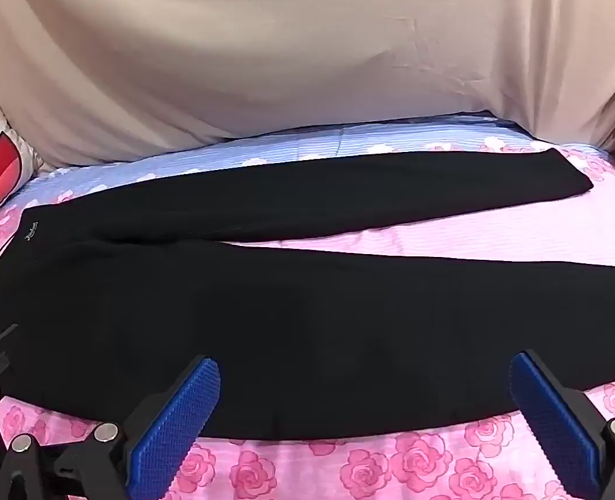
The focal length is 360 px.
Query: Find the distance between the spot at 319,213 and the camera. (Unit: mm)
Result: 393 millimetres
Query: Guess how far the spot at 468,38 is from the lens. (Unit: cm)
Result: 41.9 centimetres
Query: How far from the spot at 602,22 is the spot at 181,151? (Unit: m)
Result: 0.772 metres
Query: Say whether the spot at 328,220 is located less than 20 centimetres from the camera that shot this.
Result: No
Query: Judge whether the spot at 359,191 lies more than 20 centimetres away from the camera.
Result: Yes
